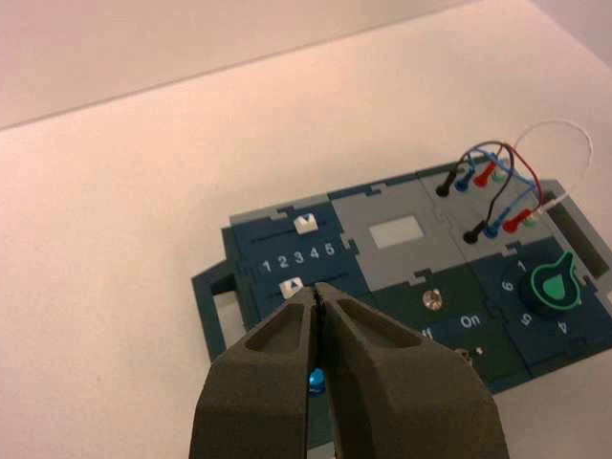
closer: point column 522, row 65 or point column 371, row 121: point column 371, row 121
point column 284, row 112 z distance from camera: 57.1cm
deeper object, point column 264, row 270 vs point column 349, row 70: point column 349, row 70
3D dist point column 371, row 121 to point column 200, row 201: 26.1cm
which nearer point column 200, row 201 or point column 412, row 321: point column 412, row 321
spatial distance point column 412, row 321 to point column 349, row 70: 41.8cm
